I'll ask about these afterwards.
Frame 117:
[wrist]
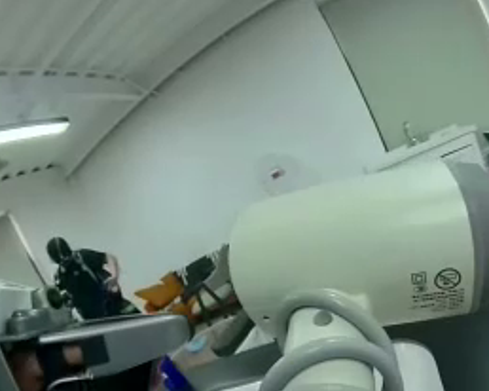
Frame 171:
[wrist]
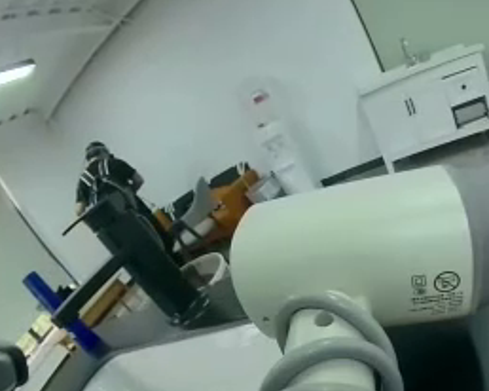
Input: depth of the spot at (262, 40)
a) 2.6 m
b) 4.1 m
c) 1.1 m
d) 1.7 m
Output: a
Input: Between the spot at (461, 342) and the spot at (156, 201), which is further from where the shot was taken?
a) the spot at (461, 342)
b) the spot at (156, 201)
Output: b
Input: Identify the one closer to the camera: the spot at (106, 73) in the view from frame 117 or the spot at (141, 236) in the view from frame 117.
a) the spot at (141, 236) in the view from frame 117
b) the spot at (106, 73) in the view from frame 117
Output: b
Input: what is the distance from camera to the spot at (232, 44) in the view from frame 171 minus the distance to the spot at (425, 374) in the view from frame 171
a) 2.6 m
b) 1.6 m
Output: a
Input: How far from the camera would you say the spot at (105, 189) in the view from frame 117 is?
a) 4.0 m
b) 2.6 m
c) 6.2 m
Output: a
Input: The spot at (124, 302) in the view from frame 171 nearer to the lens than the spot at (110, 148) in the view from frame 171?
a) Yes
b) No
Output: a
